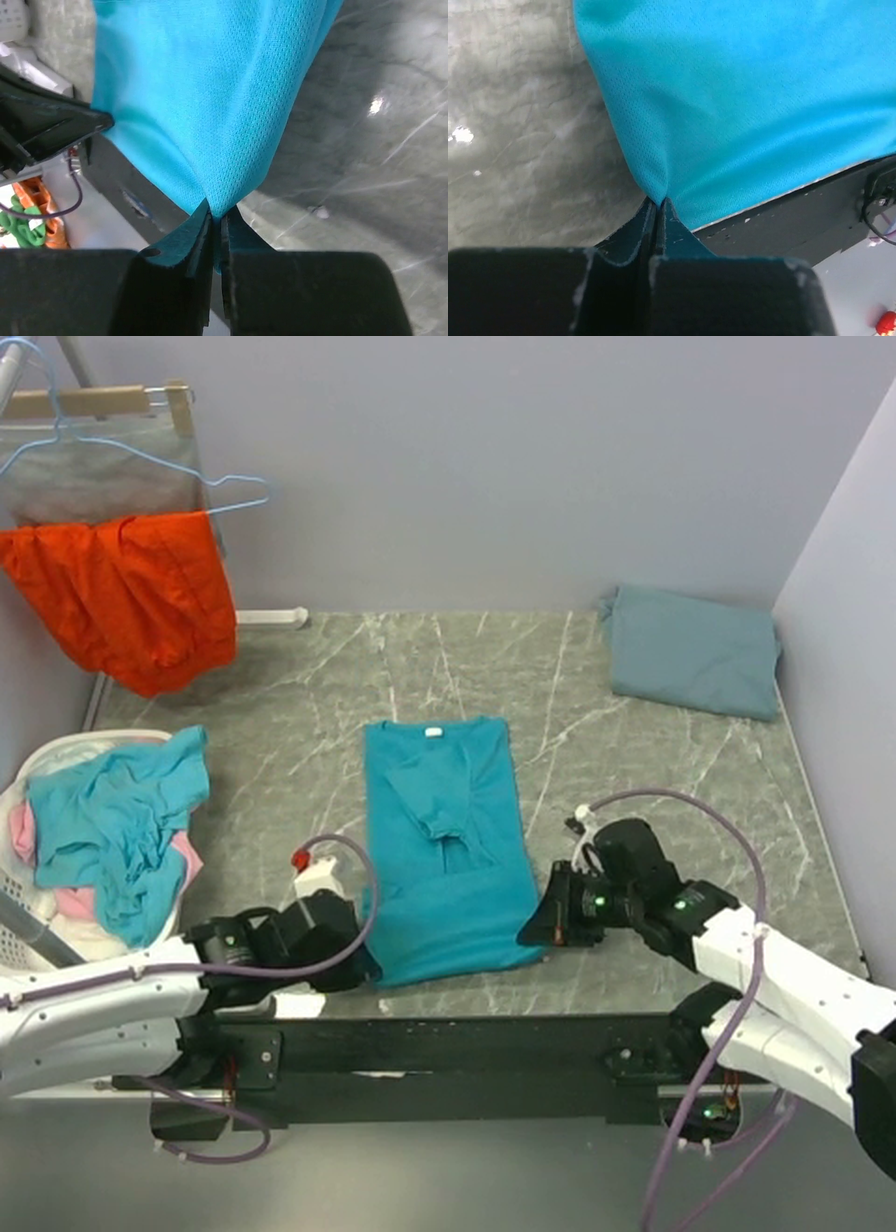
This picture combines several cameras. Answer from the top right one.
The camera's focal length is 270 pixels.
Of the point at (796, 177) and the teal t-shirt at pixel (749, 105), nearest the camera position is the teal t-shirt at pixel (749, 105).
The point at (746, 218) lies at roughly 23.3 cm from the camera.
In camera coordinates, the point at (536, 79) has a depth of 11.9 cm.
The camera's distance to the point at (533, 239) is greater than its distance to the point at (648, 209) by 2.5 cm.
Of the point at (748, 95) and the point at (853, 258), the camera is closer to the point at (748, 95).
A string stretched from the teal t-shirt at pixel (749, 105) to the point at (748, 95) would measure 0.6 cm.
